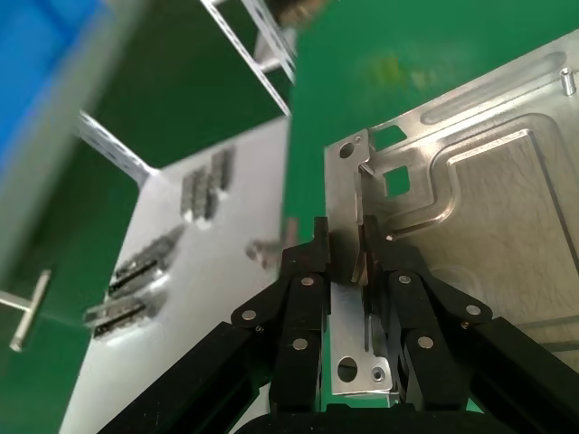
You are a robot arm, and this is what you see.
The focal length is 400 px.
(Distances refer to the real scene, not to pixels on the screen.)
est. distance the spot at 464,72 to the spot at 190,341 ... 56.8 cm
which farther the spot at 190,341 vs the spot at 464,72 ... the spot at 190,341
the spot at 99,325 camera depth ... 78.8 cm
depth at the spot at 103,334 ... 78.0 cm
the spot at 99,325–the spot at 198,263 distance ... 24.2 cm
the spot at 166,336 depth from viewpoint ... 68.4 cm
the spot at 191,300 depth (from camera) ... 69.7 cm
